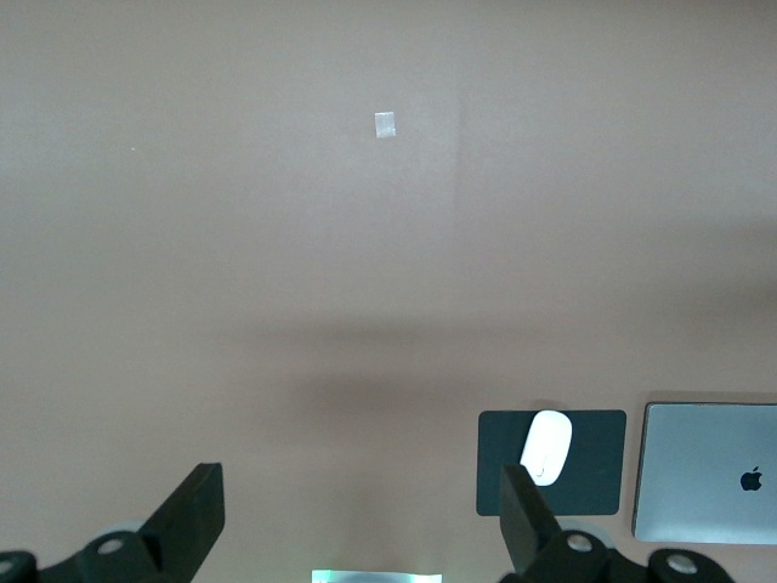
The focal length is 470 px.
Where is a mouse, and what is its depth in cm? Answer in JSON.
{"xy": [546, 445], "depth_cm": 65.0}
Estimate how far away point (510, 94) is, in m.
0.582
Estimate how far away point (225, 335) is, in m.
0.644
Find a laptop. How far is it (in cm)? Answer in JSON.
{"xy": [708, 473], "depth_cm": 66.9}
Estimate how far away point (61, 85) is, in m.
0.586
